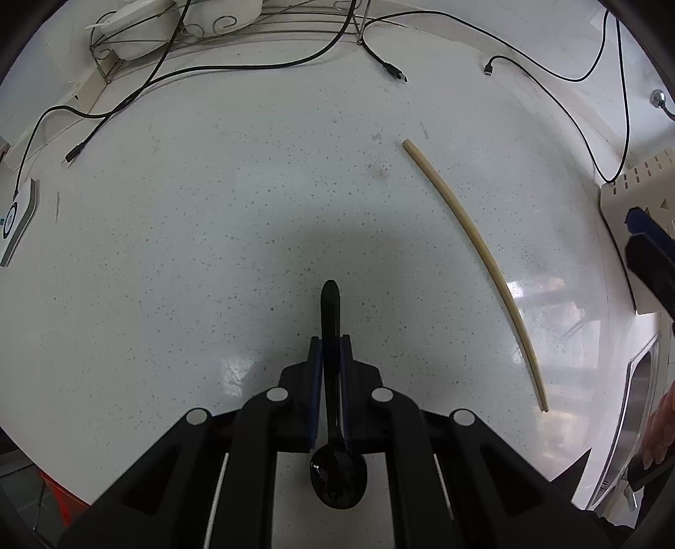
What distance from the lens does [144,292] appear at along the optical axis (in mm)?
131

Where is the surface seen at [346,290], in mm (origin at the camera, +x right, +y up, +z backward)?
(7, -4, -146)

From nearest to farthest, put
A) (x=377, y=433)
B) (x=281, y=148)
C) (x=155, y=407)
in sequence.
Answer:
(x=377, y=433) → (x=155, y=407) → (x=281, y=148)

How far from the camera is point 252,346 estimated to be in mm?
135

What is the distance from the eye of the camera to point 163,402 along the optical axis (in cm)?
12.1

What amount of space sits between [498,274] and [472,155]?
102 millimetres

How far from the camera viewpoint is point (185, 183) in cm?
14.4

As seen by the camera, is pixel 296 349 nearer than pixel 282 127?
Yes

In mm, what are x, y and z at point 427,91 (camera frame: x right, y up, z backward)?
(85, 175, -179)

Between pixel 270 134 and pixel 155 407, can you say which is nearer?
pixel 155 407

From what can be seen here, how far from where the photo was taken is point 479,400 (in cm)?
14.4

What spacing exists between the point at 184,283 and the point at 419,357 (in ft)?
0.480

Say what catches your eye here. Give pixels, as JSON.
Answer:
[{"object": "black spoon", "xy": [336, 465]}]

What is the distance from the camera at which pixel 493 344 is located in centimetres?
15.1

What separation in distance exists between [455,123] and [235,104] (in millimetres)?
186

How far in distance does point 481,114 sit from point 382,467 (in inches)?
11.88

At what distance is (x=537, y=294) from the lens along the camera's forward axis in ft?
0.532

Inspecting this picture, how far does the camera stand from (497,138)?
0.591ft
